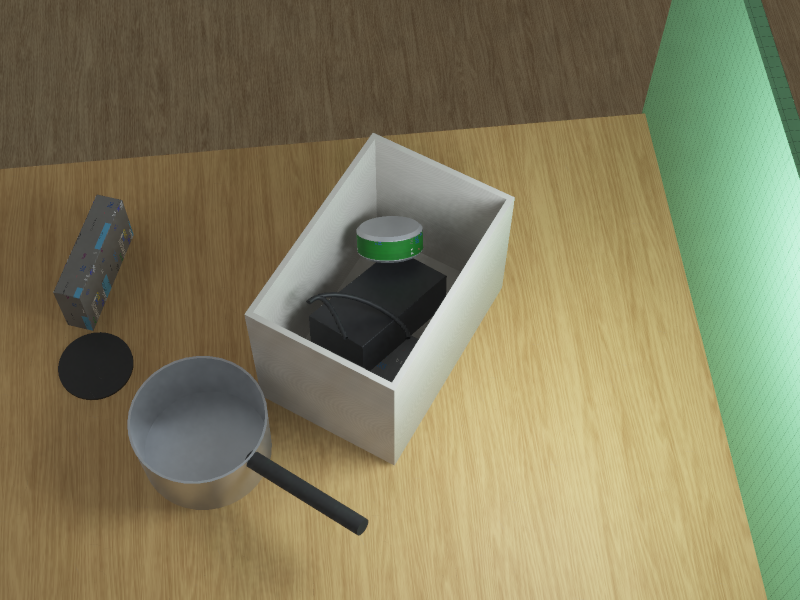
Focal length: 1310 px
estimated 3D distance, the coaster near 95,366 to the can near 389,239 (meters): 0.43
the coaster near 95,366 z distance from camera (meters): 1.73
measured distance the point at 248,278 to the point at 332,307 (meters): 0.26
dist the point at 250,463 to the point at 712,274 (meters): 0.63
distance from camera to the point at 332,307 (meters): 1.58
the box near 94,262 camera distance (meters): 1.71
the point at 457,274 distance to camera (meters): 1.80
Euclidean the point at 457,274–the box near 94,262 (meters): 0.49
